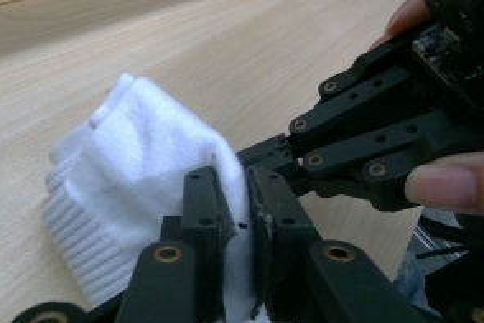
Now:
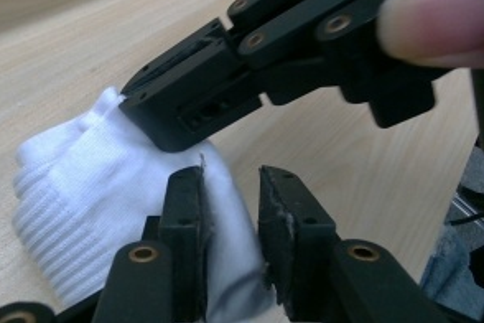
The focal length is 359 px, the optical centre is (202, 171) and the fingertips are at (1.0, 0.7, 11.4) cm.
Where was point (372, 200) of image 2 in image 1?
[348, 226]
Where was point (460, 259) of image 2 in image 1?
[416, 283]
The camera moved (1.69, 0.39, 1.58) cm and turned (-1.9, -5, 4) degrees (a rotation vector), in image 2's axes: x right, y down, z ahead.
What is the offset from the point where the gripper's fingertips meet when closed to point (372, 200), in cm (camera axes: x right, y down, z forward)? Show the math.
Same point in image 1: (348, 226)
Lens distortion: small
With the camera's turn undone = (348, 226) rotated by (1.9, 5, -4) degrees = (388, 204)
Parallax in x = 388 - 372 = 16 px
Pixels from centre = 388 - 202 = 186 px
Depth = (focal length * move right - pixels from centre * move ahead) / parallax = (359 * 1.69 - 186 * 1.58) / 16 = (606.71 - 293.88) / 16 = 312.83 / 16 = 19.6 cm
Right of the camera = (x - centre x) * depth / focal length = (372 - 202) * 19.6 / 359 = 9.3 cm
Down from the camera = (y - centre y) * depth / focal length = (200 - 171) * 19.6 / 359 = 1.6 cm
From the fingertips = (right, down, depth) - fingertips = (9.3, 1.6, 19.6) - (1.0, 0.7, 11.4) = (8.3, 0.9, 8.2) cm
Would closing now pinch that exact spot? no
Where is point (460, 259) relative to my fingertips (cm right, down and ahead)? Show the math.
Same point in image 1: (416, 283)
Lens distortion: small
With the camera's turn undone = (416, 283) rotated by (1.9, 5, -4) degrees = (466, 259)
Parallax in x = 466 - 460 = 6 px, too small to triangulate
Depth by eye ≈ 26.9 cm
Right of the camera ≈ 19.5 cm
Down from the camera ≈ 6.7 cm
From the fingertips = (right, down, depth) - fingertips = (19.5, 6.7, 26.9) - (1.0, 0.7, 11.4) = (18.5, 6.0, 15.5) cm
Would closing now pinch that exact spot? no
